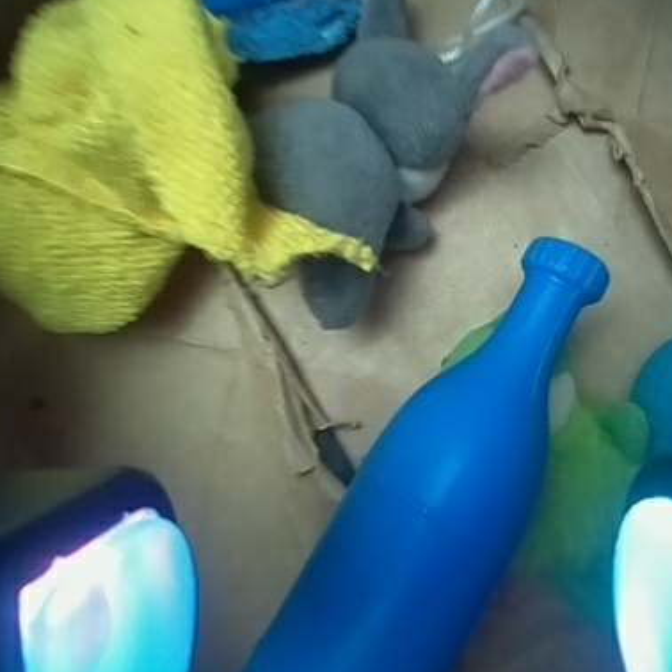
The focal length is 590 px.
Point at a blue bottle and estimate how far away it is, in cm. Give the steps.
Location: (363, 644)
Edge pixels: (366, 461), (514, 546)
Size in the image = √((514 - 366)² + (546 - 461)²) = 171 px
Actual size ≈ 3.1 cm
Depth = focal length × actual size / size in the image = 590 × 3.1 / 171 = 10.7 cm
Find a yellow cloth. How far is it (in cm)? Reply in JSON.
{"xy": [111, 159], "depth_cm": 11.8}
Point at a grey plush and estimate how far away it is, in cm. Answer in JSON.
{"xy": [347, 160], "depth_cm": 12.8}
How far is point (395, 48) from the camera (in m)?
0.137
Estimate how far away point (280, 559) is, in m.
0.160
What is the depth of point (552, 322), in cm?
11.5
